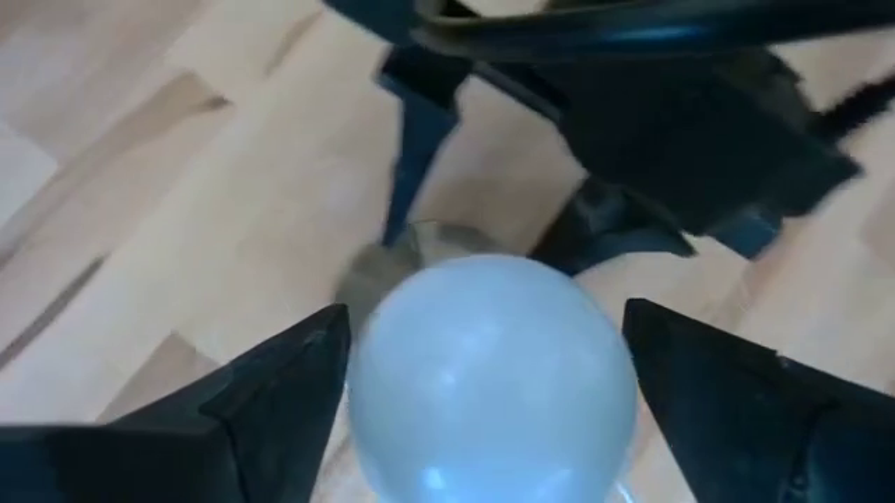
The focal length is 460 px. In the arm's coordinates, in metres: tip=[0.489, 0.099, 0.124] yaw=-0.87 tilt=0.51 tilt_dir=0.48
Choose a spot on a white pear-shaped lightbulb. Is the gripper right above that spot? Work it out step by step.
White pear-shaped lightbulb: pixel (492, 383)
Where the gripper would land: (493, 330)
Gap right in the image: about -0.003 m
Gap up in the image: about -0.011 m
Image right, in the arm's axes = (cos(yaw), sin(yaw)) = (cos(-0.87), sin(-0.87)) = (0.645, -0.764)
Image up, in the arm's axes = (-sin(yaw), cos(yaw)) = (0.764, 0.645)
Move = gap right * image right + gap up * image up = -0.003 * (0.645, -0.764) + (-0.011) * (0.764, 0.645) = (-0.010, -0.005) m
Goal = tip + move = (0.489, 0.099) + (-0.010, -0.005) = (0.479, 0.094) m
Distance to move = sqrt((-0.010)^2 + (-0.005)^2) = 0.011 m
Lined up (within 0.02 m)? 0.011 < 0.02, so yes
